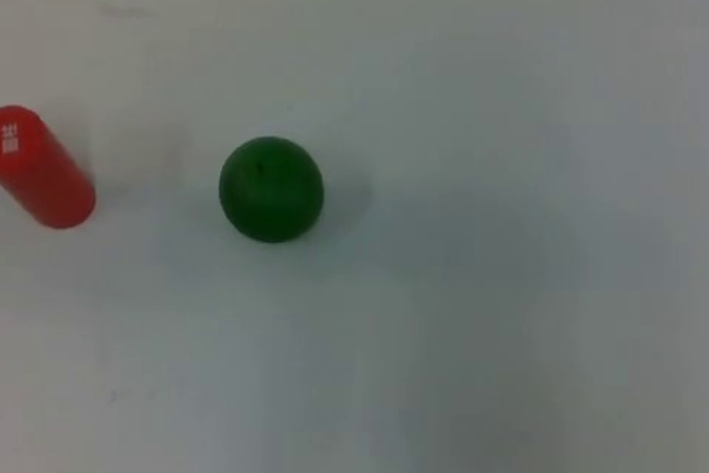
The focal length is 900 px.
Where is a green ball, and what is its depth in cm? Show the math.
Position in the image: (271, 179)
Opposite edges: (219, 189), (323, 189)
Apparent size = 323 - 219 = 104 px
True size ~ 4.3 cm
Distance from the camera = focal length * true size / apparent size = 900 * 4.3 / 104 = 37.2 cm
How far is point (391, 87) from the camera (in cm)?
42.4
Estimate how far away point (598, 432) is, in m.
0.370
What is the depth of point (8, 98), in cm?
42.6
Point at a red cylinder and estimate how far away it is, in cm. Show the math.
Position in the image: (17, 149)
Opposite edges: (10, 192), (59, 143)
Apparent size = sqrt((59 - 10)**2 + (192 - 143)**2) = 69 px
True size ~ 2.7 cm
Distance from the camera = focal length * true size / apparent size = 900 * 2.7 / 69 = 35.2 cm
